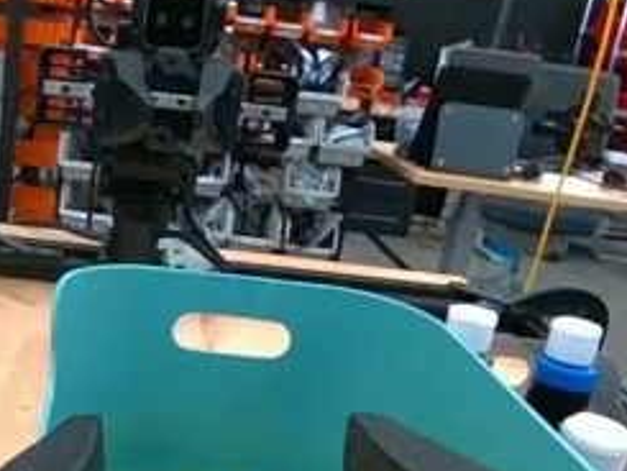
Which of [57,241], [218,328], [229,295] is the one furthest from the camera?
[57,241]

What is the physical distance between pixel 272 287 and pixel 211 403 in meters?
0.069

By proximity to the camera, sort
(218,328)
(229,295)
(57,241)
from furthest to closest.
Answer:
(57,241) → (218,328) → (229,295)

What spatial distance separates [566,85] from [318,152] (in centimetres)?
81.8

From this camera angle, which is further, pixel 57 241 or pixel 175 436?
pixel 57 241

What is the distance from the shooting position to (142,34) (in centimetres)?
57.6

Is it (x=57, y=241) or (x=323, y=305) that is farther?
(x=57, y=241)

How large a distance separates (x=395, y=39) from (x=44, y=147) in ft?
3.906

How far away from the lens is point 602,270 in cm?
476.8

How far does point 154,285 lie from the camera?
1.357 feet

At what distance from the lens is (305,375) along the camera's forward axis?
0.437 m

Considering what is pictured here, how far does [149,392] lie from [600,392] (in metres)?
0.272

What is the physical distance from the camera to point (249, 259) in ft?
2.804

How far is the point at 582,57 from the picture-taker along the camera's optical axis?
5.322 meters

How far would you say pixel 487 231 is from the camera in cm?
349.8

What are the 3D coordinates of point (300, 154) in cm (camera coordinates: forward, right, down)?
(238.2, -4.9, -22.2)

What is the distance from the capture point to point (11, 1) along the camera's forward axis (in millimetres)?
2521

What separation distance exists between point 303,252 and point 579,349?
198.3 cm

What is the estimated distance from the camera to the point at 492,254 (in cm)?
373.5

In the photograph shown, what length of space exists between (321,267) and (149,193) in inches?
9.06

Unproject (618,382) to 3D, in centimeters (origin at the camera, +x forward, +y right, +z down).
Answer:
(53.4, 17.7, 9.0)

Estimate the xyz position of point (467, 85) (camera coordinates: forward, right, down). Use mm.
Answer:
(2429, 397, -402)

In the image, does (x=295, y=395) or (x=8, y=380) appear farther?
(x=8, y=380)
